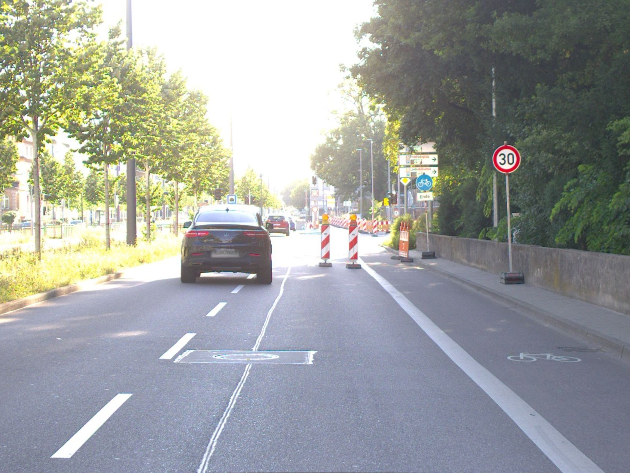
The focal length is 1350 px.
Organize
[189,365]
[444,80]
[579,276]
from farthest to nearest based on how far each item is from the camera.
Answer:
[444,80] > [579,276] > [189,365]

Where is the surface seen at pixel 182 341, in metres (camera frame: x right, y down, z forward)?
(-1.59, 1.26, 16.24)

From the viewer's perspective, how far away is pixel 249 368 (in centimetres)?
1356

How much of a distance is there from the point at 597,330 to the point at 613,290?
3.29 m

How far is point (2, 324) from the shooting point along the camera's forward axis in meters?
18.0

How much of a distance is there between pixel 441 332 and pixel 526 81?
56.2 ft

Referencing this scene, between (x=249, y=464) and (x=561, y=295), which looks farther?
(x=561, y=295)

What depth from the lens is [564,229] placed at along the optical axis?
96.2 ft

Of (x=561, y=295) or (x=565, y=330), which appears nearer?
(x=565, y=330)

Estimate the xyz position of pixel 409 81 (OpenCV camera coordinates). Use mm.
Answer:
(3032, -4960, 43333)

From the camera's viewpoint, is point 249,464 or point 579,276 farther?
point 579,276

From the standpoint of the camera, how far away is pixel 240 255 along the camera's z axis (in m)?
28.5

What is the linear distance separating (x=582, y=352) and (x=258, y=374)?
4.71 m

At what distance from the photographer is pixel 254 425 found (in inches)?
392

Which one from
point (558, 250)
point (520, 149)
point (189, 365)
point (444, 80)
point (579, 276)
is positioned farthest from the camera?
point (444, 80)

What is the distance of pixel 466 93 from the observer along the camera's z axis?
4751 cm

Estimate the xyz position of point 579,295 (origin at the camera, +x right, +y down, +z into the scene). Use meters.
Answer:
(4.62, 1.02, 23.61)

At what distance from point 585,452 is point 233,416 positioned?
2.70m

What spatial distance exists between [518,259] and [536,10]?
592 centimetres

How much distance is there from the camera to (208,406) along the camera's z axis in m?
10.9

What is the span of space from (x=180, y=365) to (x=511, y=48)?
672 inches

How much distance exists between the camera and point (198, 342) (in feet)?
53.3

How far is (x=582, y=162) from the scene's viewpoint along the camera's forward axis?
96.6 feet
